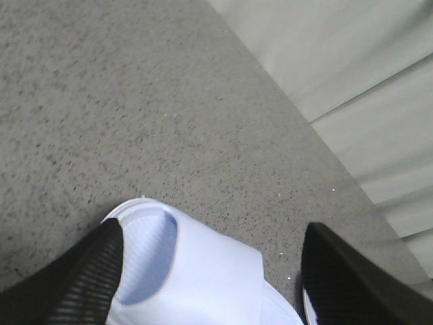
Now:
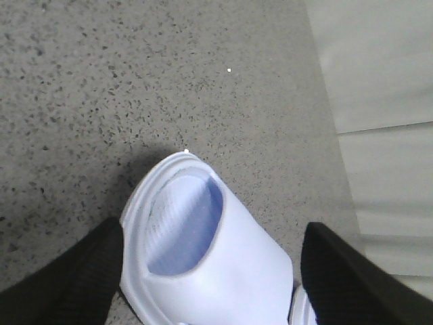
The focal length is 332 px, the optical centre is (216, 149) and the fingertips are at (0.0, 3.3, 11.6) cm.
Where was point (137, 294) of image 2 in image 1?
[118, 323]
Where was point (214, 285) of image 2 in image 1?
[182, 298]
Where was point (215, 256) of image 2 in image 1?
[176, 276]
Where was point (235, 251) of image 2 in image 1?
[197, 265]
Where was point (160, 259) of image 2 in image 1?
[132, 292]
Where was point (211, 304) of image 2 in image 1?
[184, 314]
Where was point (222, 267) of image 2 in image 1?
[186, 281]
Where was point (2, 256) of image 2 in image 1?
out of view
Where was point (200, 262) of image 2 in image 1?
[163, 284]
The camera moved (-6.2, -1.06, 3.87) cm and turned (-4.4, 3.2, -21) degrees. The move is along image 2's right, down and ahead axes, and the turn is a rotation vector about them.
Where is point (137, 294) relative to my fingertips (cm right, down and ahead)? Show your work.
Match in image 1: (118, 323)
Lens distortion: small
Corrected for the turn = (118, 323) rotated by (4.4, -3.2, 21) degrees = (50, 247)
Parallax in x = 50 - 137 = -87 px
Pixels from centre = 50 - 216 = -166 px
Depth = (focal length × move right - pixels from centre × move ahead) / parallax = (332 × (-6.2) - (-166) × 3.87) / (-87) = (-2058.4 - (-642.42)) / (-87) = -1415.98 / (-87) = 16.3 cm
Right of the camera = (x - centre x) × depth / focal length = (137 - 216) × 16.3 / 332 = -3.9 cm
Down from the camera = (y - centre y) × depth / focal length = (294 - 149) × 16.3 / 332 = 7.1 cm
Offset = (right, down, depth) - fingertips = (-3.9, 7.1, 16.3) - (0.0, 3.3, 11.6) = (-3.9, 3.8, 4.7) cm
Is that point where the fingertips would close? no
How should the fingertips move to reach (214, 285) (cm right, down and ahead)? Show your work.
Match in image 1: (182, 298)
Lens distortion: small
Corrected for the turn = (182, 298) rotated by (4.4, -3.2, 21) degrees = (119, 246)
Parallax in x = 119 - 214 = -95 px
Pixels from centre = 119 - 216 = -97 px
Depth = (focal length × move right - pixels from centre × move ahead) / parallax = (332 × (-6.2) - (-97) × 3.87) / (-95) = (-2058.4 - (-375.39)) / (-95) = -1683.01 / (-95) = 17.7 cm
Right of the camera = (x - centre x) × depth / focal length = (214 - 216) × 17.7 / 332 = -0.1 cm
Down from the camera = (y - centre y) × depth / focal length = (285 - 149) × 17.7 / 332 = 7.3 cm
Offset = (right, down, depth) - fingertips = (-0.1, 7.3, 17.7) - (0.0, 3.3, 11.6) = (-0.1, 4.0, 6.1) cm
Is that point where the fingertips would close? no
